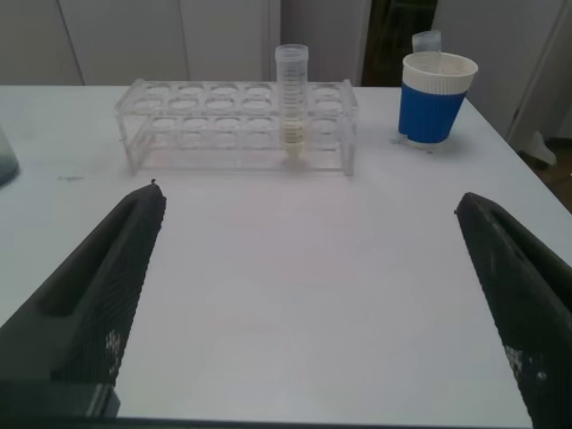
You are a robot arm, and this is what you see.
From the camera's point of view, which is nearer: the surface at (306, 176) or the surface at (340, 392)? the surface at (340, 392)
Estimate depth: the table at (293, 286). ~0.297 m
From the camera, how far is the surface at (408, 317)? ~0.276 m
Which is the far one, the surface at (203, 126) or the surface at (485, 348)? the surface at (203, 126)
